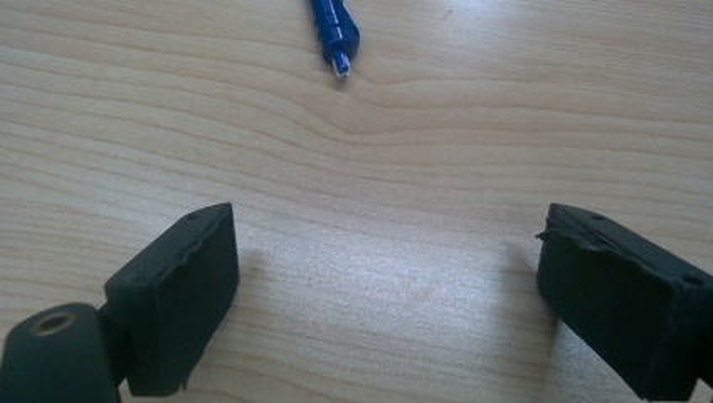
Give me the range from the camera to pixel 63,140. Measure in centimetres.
12.5 centimetres
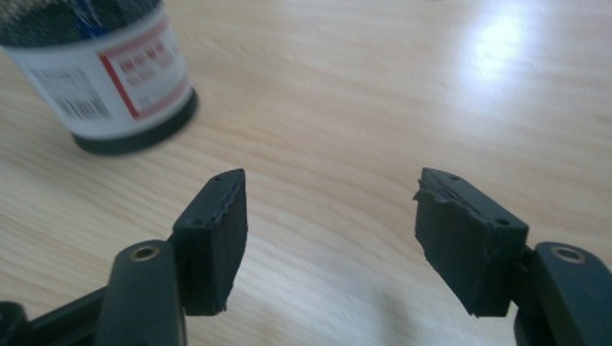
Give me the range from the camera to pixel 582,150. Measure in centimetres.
17.2 centimetres
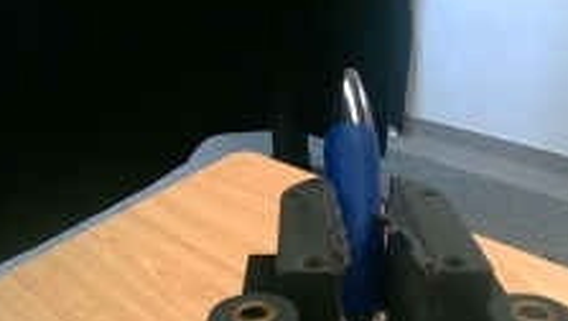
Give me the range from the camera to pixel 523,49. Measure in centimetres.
165.8 centimetres
